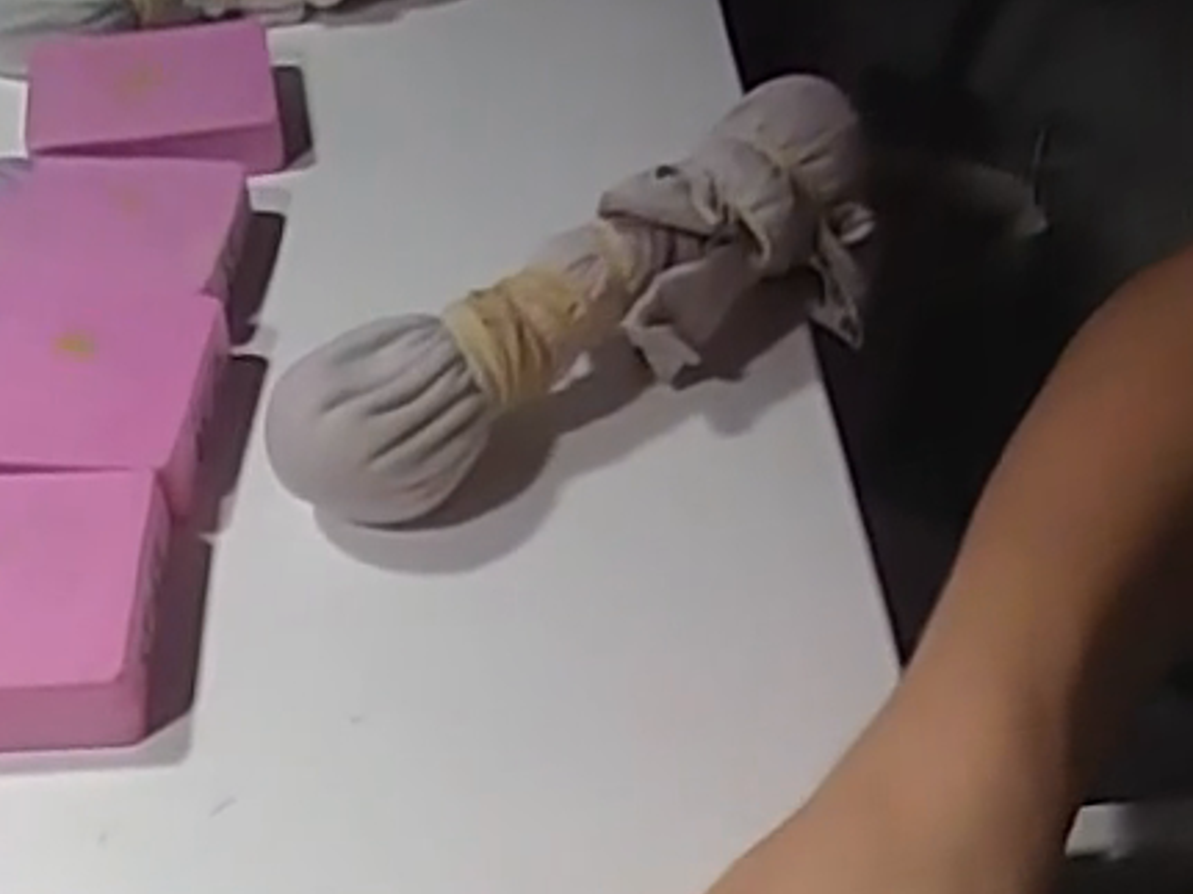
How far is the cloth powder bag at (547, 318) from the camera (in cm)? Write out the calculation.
Opposite edges: (285, 488), (867, 145)
Actual size ≈ 15.6 cm
Size in pixels = √((867 − 285)² + (488 − 145)²) = 676 px
Focal length ≈ 1570 px
Depth = focal length × actual size ÷ size in pixels = 1570 × 15.6 ÷ 676 = 36.2 cm
